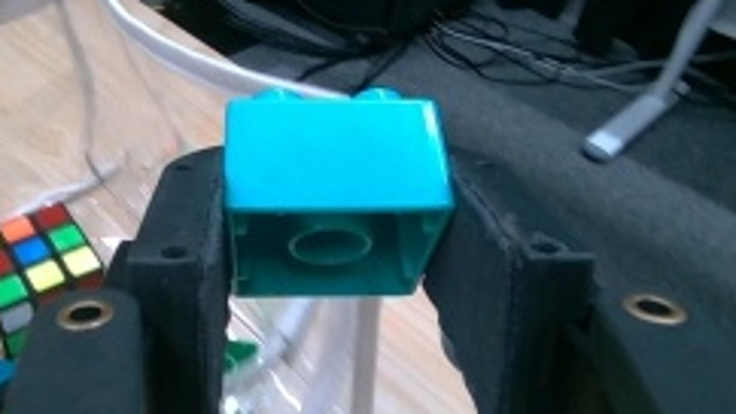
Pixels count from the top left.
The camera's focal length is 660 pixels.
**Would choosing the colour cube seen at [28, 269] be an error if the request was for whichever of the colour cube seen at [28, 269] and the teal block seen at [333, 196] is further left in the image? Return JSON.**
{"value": "no"}

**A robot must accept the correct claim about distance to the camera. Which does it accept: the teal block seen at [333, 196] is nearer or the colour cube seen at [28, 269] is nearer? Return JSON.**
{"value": "the teal block is nearer"}

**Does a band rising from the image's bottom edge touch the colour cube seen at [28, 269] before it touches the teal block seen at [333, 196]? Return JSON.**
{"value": "yes"}

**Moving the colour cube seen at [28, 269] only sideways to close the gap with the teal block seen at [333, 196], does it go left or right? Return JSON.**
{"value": "right"}

